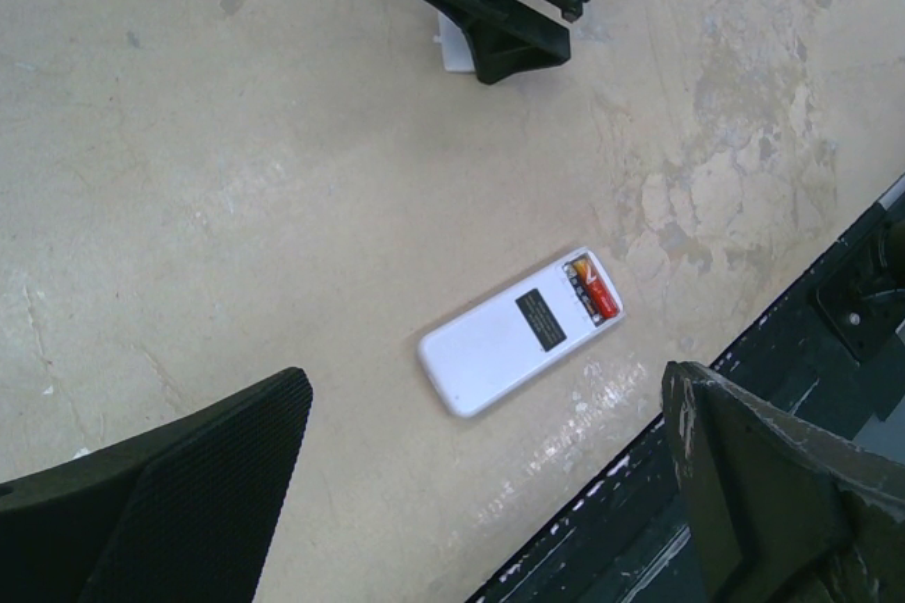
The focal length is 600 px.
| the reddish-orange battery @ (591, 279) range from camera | 389 mm |
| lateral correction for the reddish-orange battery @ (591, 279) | 52 mm to the right |
